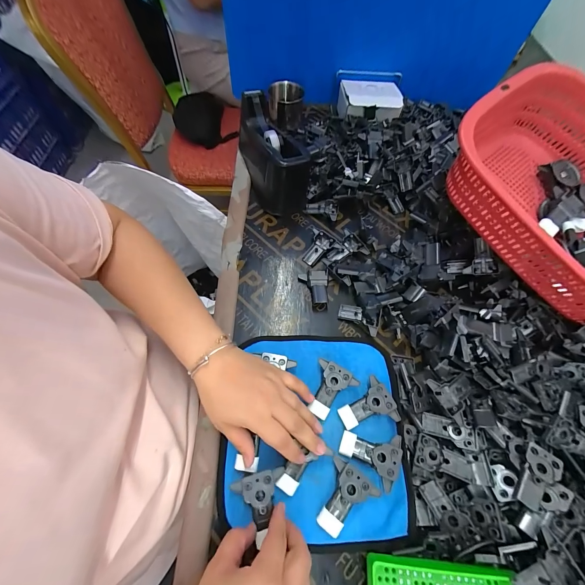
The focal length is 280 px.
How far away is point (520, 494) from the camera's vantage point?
28.1cm

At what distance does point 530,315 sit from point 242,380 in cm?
39.9

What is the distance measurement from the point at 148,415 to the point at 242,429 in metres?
0.096

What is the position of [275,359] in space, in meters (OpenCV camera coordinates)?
(-0.021, 0.084, 0.358)

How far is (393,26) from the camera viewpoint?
477mm

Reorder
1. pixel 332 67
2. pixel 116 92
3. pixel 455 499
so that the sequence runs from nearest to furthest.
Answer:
pixel 455 499 < pixel 332 67 < pixel 116 92

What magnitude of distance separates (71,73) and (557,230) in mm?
1063

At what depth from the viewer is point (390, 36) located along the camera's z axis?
506mm

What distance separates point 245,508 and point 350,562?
120mm

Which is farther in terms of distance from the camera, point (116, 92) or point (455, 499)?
point (116, 92)

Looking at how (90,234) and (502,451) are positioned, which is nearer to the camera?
(90,234)

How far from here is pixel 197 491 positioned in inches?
11.92

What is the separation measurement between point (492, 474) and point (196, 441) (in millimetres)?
330

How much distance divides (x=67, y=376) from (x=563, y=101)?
64.8 centimetres

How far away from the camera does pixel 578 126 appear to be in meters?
0.410

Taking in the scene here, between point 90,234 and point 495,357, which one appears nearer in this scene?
point 90,234

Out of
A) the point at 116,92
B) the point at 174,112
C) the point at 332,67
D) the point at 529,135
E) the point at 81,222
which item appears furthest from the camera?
the point at 174,112

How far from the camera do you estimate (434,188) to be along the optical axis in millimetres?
498

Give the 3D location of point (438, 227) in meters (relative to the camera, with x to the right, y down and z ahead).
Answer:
(0.236, -0.106, 0.458)

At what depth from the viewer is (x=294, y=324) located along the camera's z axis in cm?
40.8

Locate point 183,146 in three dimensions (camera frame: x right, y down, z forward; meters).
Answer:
(-0.399, -0.538, 1.042)

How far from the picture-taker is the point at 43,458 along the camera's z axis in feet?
0.610

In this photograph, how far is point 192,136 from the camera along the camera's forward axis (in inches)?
43.81
